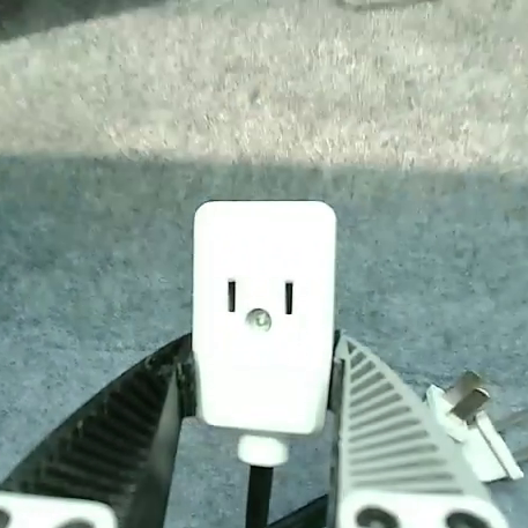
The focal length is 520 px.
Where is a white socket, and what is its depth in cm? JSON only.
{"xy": [264, 277], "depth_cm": 11.9}
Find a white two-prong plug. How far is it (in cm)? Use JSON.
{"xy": [482, 428], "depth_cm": 18.6}
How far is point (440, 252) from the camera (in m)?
0.196
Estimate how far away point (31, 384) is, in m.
0.255
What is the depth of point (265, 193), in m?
0.215
